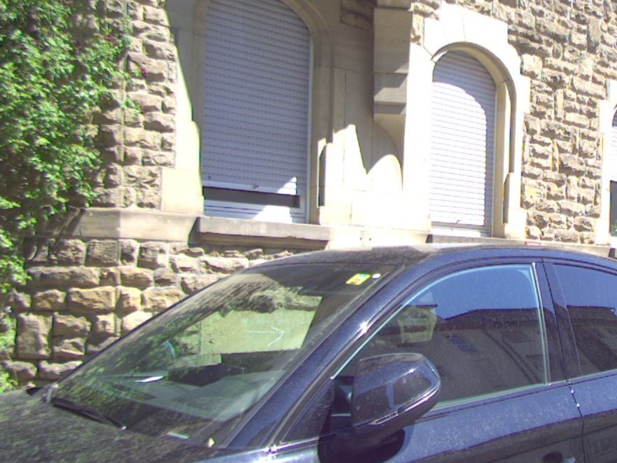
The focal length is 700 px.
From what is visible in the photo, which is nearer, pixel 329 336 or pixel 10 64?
pixel 329 336

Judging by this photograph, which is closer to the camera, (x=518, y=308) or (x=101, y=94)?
(x=518, y=308)

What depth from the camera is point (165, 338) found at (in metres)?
2.87

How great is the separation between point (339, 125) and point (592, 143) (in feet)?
12.6

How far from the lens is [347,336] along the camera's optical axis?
140 inches

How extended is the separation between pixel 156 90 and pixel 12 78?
3.39 ft

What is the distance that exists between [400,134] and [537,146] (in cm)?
205

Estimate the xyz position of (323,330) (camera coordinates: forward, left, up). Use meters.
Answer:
(3.46, -0.08, -0.47)

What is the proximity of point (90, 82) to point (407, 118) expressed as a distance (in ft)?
10.2

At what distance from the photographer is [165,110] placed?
5979mm

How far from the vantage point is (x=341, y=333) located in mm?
3506

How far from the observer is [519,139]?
793 centimetres

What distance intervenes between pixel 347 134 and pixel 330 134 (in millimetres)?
163

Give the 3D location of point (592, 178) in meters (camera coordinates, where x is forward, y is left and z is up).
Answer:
(8.61, -3.69, 0.68)

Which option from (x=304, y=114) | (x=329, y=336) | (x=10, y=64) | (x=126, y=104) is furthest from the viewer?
(x=304, y=114)

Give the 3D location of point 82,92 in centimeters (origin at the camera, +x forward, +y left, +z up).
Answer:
(522, 149, 90)

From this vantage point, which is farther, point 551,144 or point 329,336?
point 551,144

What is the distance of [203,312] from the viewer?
250cm

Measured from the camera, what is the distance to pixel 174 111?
237 inches

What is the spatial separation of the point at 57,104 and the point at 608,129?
6.62 m

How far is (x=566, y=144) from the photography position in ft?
27.4

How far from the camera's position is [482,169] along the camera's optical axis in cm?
794

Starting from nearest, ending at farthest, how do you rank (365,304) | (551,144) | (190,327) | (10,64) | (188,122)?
(365,304) → (190,327) → (10,64) → (188,122) → (551,144)
